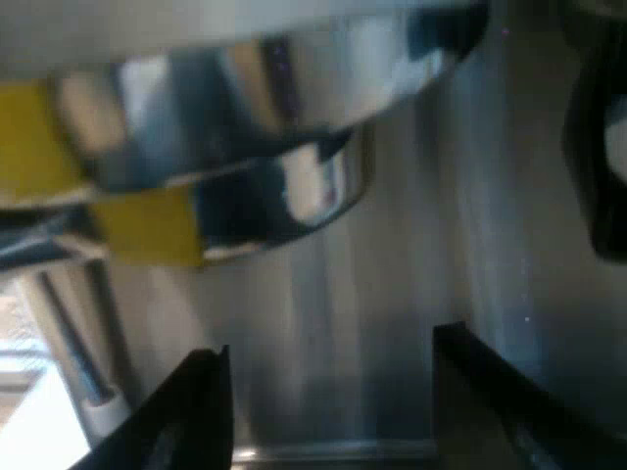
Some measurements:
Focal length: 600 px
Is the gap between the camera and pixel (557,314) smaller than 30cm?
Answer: yes
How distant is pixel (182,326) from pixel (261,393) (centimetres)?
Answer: approx. 3.8cm
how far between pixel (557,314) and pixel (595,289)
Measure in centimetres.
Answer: approx. 1.3cm
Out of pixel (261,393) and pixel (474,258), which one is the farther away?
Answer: pixel (261,393)
